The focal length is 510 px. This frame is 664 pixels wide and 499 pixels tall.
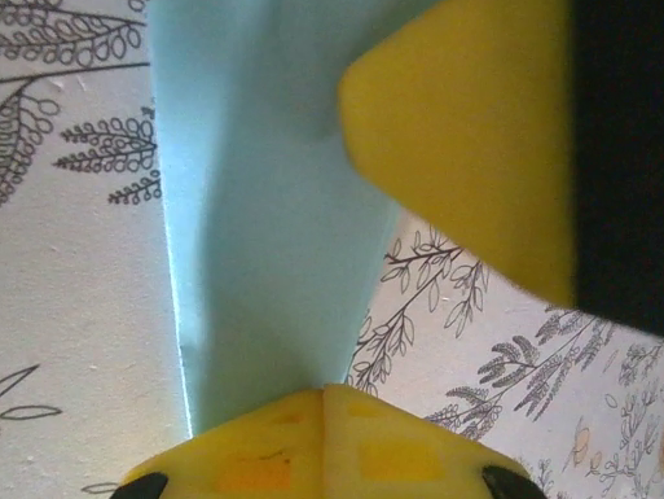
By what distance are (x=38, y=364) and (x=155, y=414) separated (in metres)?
0.020

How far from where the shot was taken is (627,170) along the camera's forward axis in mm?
45

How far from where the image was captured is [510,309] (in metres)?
0.137

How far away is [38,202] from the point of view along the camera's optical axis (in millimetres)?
62

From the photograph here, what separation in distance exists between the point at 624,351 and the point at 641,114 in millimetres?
178

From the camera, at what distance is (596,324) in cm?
17.2

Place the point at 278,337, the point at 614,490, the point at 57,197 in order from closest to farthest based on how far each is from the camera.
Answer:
1. the point at 57,197
2. the point at 278,337
3. the point at 614,490

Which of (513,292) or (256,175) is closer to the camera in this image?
(256,175)

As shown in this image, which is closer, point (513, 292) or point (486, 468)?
point (486, 468)

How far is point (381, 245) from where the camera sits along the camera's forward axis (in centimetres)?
10.1

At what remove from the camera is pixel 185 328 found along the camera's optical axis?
0.255 ft

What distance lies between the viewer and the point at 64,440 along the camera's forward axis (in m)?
0.070

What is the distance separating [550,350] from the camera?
0.511 feet

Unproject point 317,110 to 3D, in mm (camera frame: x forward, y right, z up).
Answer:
(83, -2, 23)

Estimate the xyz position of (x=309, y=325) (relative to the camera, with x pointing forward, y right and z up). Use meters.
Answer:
(0.092, -0.004, -0.014)

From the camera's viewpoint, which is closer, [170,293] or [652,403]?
[170,293]

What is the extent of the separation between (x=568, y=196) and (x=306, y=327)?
2.16 inches

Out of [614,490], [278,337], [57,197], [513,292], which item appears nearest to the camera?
[57,197]

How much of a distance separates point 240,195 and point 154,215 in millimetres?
13

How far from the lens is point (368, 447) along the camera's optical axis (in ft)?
0.237

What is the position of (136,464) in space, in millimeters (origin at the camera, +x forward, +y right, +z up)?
(78, -30, -33)

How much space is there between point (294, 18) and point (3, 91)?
0.042 meters
